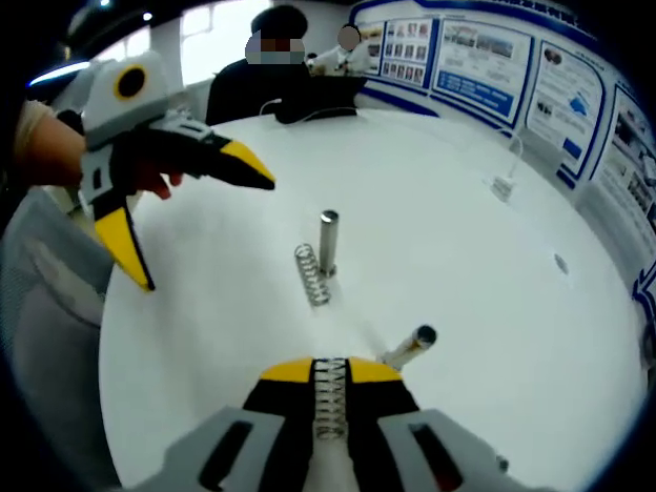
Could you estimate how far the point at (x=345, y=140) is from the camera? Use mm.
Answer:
392 millimetres
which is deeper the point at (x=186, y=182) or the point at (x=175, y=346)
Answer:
the point at (x=186, y=182)
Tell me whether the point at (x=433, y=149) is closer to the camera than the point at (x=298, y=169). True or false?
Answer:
false
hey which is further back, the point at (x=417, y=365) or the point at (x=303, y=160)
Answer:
the point at (x=303, y=160)
